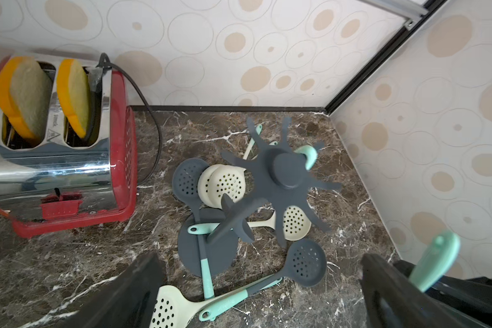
Question: Compute the lateral displacement of the teal handle @ (446, 241) from the center of the fingertips. Report lengths in millimetres.
Answer: 135mm right

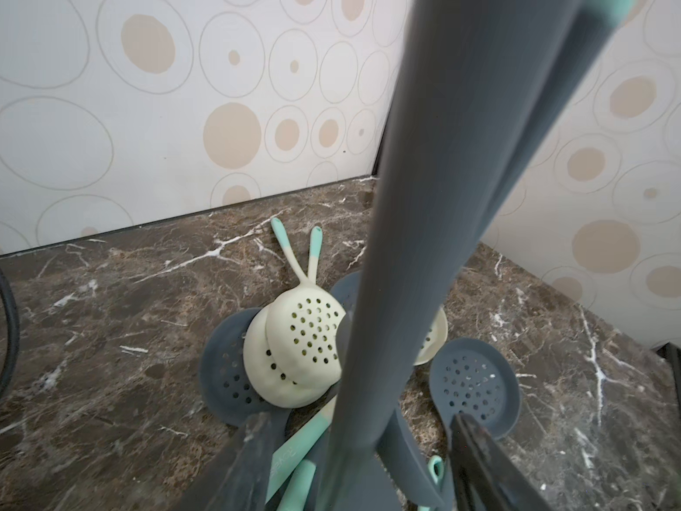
Question: Compute the lateral displacement of the teal handle @ (294, 506) from the center of the fingertips. Report lengths in millimetres.
Answer: 48mm left

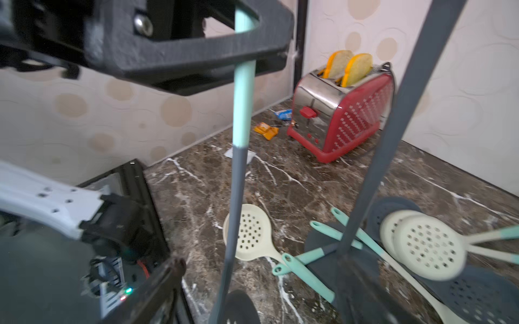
Question: Compute the lateral displacement of the mint-green handle @ (298, 268) from the center of the fingertips. Report lengths in millimetres.
Answer: 70mm right

